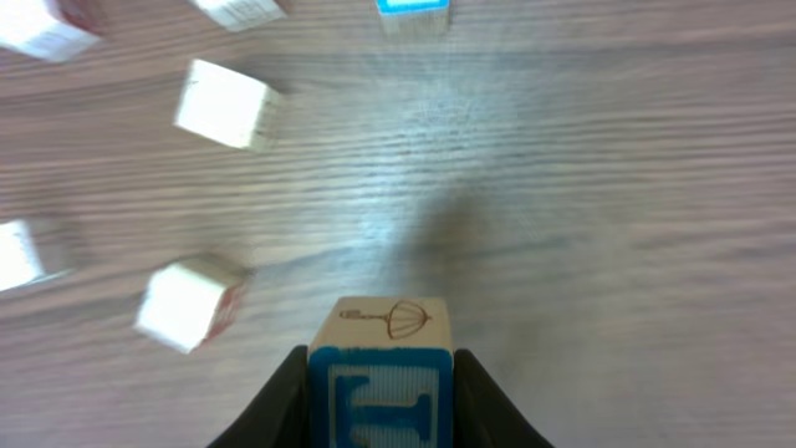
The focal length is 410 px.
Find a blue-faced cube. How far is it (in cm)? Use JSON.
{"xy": [382, 346], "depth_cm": 7.9}
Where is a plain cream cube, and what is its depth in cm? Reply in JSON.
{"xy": [228, 103], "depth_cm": 18.3}
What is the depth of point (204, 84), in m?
0.184
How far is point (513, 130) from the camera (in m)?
0.199
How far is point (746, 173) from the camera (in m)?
0.188
